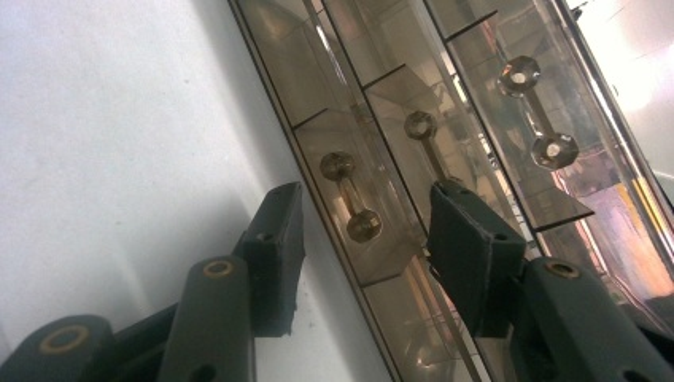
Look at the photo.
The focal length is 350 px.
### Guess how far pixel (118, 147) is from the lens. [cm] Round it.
Around 8 cm.

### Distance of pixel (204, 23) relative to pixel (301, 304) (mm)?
Around 109 mm.

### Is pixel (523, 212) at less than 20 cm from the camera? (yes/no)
Yes.

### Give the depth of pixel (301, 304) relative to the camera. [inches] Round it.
Around 4 in.

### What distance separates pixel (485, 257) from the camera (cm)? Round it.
Around 7 cm.

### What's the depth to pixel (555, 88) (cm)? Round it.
Around 10 cm.

